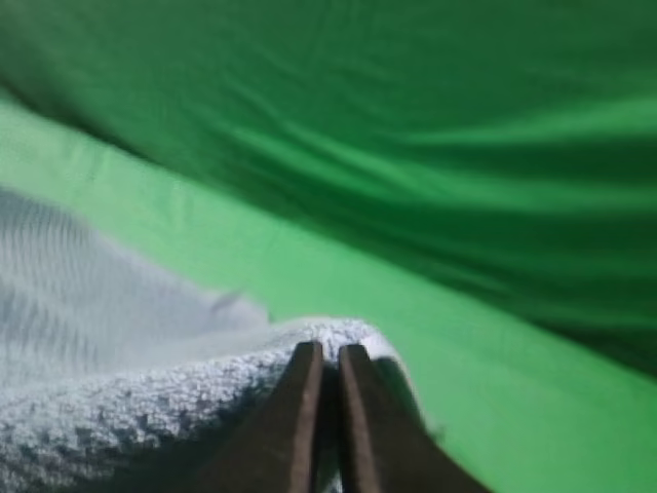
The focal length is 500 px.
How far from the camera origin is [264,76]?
0.447 metres

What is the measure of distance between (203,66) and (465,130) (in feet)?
0.814

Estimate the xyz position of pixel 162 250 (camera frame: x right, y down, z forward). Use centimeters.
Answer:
(-16.8, 1.7, 51.6)

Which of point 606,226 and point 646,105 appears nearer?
point 646,105

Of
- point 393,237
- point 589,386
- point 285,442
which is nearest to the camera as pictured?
point 285,442

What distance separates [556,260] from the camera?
434 millimetres

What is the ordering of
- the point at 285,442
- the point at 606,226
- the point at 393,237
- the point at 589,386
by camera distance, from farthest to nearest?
the point at 393,237, the point at 589,386, the point at 606,226, the point at 285,442

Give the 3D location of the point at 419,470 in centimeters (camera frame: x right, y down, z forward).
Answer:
(1.2, 3.2, 6.9)

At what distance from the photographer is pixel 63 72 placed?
0.576m

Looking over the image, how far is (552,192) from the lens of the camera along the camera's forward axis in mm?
388

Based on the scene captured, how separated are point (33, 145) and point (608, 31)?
23.42 inches

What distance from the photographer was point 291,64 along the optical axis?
422mm

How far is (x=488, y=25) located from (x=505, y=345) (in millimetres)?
274

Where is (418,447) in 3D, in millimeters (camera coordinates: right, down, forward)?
(13, 32, 76)

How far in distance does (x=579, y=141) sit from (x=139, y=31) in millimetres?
388

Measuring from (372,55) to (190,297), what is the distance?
0.264m

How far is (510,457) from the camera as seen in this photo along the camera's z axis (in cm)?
40.1

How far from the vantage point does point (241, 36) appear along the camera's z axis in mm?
421

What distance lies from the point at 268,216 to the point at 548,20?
1.078ft

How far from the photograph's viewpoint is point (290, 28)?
39.1cm

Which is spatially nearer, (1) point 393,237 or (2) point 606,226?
(2) point 606,226

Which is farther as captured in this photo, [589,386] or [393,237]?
[393,237]

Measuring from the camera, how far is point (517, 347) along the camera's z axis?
454 mm
